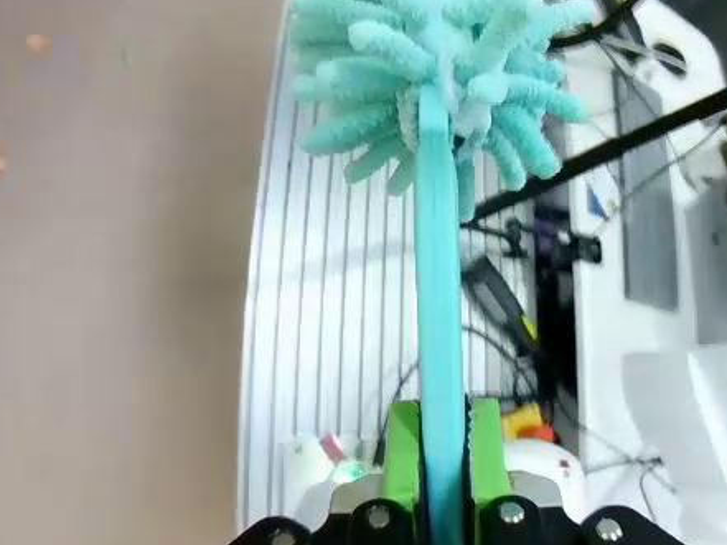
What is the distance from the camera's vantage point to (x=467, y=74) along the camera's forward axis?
0.402 feet

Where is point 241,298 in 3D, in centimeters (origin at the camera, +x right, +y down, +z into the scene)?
(-12.3, 2.6, 59.5)

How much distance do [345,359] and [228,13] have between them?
0.462 metres

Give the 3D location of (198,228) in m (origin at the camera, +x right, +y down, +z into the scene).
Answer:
(-0.167, -0.045, 0.589)

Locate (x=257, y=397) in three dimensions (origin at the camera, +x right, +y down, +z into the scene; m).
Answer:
(-0.133, 0.155, 0.729)

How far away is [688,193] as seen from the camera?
3.430 ft

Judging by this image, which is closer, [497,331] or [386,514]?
[386,514]

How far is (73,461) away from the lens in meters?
0.487

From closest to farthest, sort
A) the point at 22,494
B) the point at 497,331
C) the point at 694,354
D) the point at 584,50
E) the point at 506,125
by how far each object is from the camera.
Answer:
the point at 506,125 → the point at 22,494 → the point at 694,354 → the point at 497,331 → the point at 584,50

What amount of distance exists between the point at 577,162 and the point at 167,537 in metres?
0.552

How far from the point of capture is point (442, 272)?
127 millimetres

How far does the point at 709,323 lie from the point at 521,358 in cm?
36.5

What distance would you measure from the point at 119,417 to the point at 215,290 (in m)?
0.156

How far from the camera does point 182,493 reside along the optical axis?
0.526m

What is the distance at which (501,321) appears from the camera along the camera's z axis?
89.6cm

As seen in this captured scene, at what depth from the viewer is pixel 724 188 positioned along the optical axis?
89.0cm

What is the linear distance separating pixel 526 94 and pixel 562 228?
0.808m

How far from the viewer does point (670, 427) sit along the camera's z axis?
27.17 inches

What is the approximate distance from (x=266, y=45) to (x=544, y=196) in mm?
502

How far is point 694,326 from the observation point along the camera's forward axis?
970 mm

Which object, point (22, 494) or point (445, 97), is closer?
point (445, 97)

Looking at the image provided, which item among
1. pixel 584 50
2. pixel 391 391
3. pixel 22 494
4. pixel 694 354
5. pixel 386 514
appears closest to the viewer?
pixel 386 514

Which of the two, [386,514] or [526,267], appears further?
[526,267]
